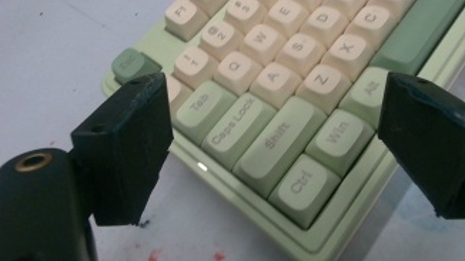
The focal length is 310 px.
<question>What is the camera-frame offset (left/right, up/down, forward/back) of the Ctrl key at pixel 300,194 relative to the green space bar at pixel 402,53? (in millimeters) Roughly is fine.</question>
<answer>left by 44; down by 53; back by 17</answer>
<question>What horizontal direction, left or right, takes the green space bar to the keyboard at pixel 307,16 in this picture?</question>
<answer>left</answer>
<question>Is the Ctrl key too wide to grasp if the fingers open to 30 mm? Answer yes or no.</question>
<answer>no</answer>
